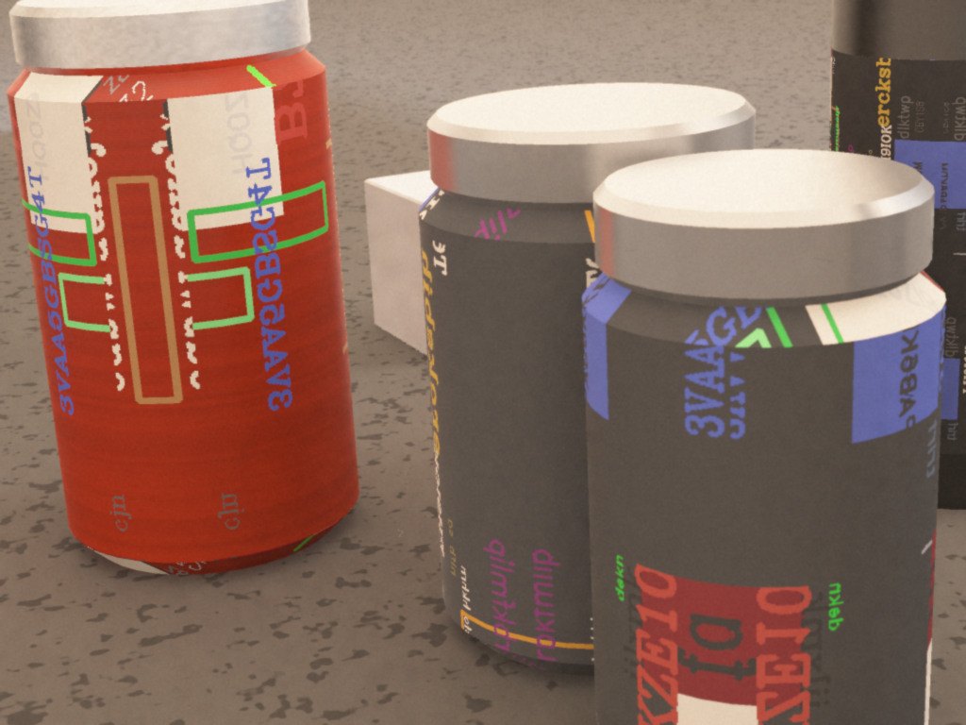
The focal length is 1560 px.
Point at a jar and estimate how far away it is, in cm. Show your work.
Pixel: (763, 440)
Opposite edges: (587, 437), (940, 437)
Span in the image = 940 - 587 = 353 px
Actual span ≈ 5.8 cm
Distance = focal length * actual span / span in the image = 1560 * 5.8 / 353 = 25.6 cm
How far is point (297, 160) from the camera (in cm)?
36.3
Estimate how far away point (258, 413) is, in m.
0.368
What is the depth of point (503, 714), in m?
0.312
